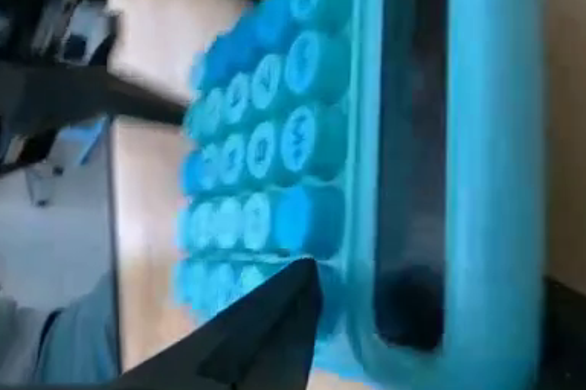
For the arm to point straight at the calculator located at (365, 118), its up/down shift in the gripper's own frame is three centimetres up.
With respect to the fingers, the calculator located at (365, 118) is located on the left.
